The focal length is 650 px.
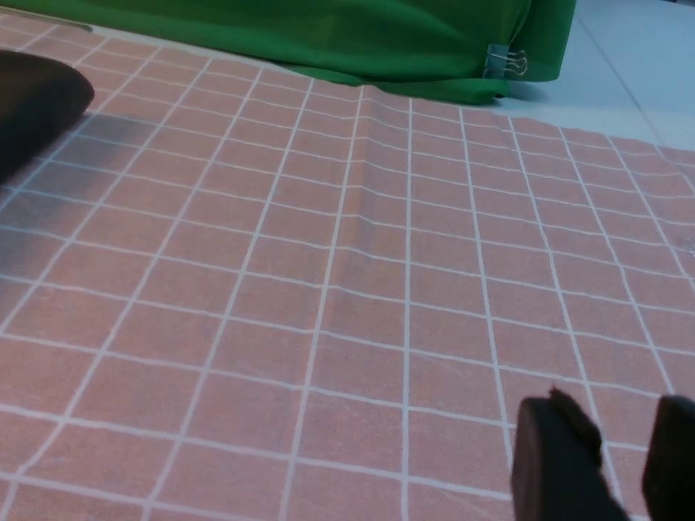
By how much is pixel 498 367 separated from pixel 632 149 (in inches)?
12.90

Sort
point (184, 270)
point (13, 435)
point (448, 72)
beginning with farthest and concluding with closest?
point (448, 72)
point (184, 270)
point (13, 435)

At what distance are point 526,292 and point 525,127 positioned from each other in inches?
9.45

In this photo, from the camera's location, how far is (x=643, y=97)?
25.59 inches

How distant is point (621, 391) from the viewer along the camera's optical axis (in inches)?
13.08

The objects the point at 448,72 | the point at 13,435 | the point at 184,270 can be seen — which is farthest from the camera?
the point at 448,72

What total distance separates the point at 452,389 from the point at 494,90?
1.187 feet

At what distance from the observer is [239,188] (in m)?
0.428

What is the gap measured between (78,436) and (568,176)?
1.320ft

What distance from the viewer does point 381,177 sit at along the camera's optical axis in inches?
18.51

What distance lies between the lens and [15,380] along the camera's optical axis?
10.94 inches

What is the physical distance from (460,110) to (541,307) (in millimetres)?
267

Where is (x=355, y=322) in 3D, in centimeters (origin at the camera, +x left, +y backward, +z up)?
(-0.4, -34.3, -3.3)

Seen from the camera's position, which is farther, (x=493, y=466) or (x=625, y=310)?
(x=625, y=310)

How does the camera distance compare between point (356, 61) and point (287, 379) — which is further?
point (356, 61)

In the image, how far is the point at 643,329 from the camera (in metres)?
0.376

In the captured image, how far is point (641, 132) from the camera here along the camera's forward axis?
0.593m

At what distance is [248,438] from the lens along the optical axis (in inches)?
10.80

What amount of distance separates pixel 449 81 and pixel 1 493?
48.5 centimetres

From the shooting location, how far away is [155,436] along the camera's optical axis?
268 mm

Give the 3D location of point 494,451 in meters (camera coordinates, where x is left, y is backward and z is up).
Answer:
(-0.065, -0.289, -0.085)

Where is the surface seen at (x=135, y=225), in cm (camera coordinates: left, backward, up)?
(12.2, -37.7, 2.0)

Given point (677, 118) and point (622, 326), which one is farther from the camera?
point (677, 118)
